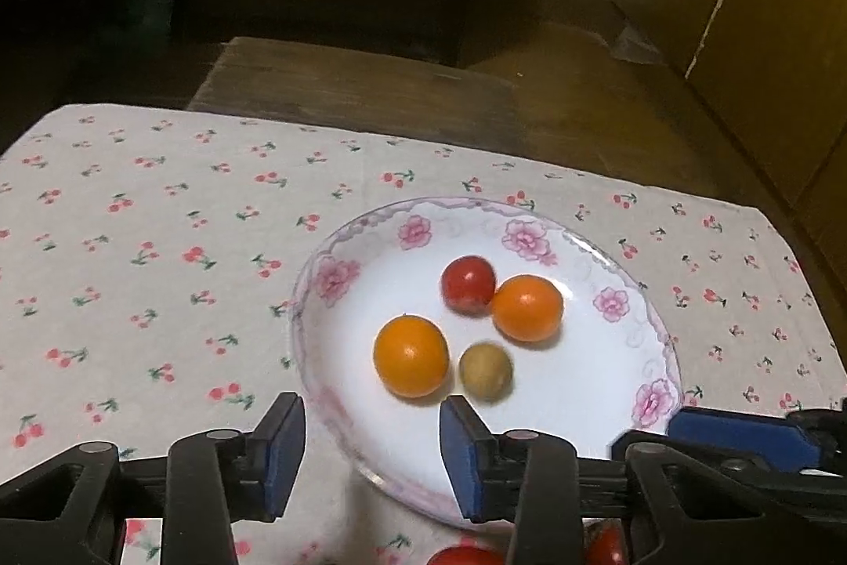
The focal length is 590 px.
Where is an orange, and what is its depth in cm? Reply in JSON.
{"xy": [410, 347], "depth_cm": 24.7}
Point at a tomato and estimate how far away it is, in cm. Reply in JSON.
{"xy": [466, 284], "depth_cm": 28.9}
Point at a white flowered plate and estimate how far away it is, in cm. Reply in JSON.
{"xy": [606, 379], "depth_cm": 28.0}
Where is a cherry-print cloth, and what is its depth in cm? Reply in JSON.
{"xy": [105, 287], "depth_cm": 28.2}
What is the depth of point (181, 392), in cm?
25.0
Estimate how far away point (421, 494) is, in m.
0.206
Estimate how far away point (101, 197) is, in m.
0.328
